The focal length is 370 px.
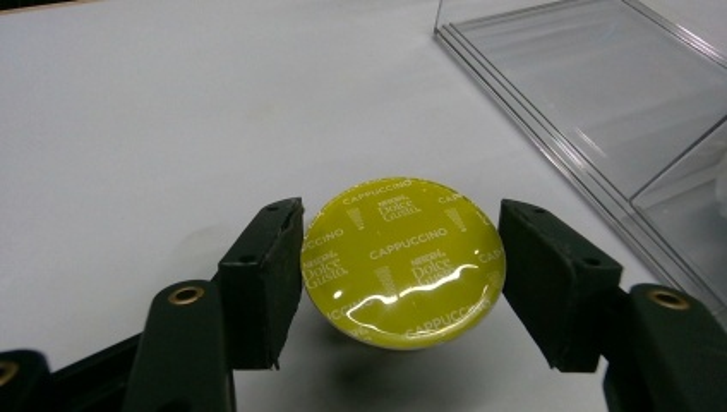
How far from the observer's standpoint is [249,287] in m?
0.07

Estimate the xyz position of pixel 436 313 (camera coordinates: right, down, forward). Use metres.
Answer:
(0.018, 0.025, 0.087)

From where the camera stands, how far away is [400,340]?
0.276 feet

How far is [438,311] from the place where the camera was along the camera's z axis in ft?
0.29

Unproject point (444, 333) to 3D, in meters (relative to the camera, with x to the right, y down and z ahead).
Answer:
(0.019, 0.029, 0.085)

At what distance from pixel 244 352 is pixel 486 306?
0.06m

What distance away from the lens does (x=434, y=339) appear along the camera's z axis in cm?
8.4

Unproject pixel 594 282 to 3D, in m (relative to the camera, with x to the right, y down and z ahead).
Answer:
(0.044, 0.015, 0.070)

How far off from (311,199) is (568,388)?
0.501 ft

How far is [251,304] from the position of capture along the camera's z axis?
2.81 inches

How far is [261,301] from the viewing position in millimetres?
71

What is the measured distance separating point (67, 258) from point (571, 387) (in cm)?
25.0

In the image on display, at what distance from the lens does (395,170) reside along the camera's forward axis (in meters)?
0.23

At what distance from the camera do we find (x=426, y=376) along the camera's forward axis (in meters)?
0.16

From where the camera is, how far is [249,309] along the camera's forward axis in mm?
72
